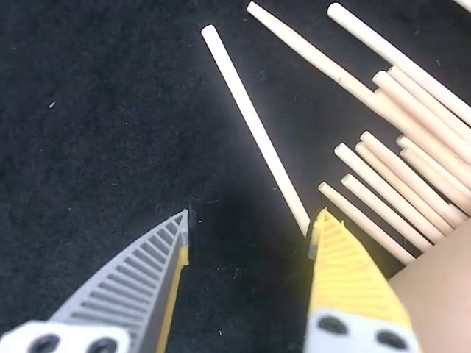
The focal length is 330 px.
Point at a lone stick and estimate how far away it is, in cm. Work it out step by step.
Pixel: (254, 129)
Edges: (206, 26), (307, 229)
Span in the image = √((307 - 206)² + (229 - 26)²) = 227 px
Actual span ≈ 9.8 cm
Distance = focal length × actual span / span in the image = 330 × 9.8 / 227 = 14.2 cm
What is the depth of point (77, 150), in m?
0.14
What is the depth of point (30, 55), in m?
0.14
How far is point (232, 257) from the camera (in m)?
0.15
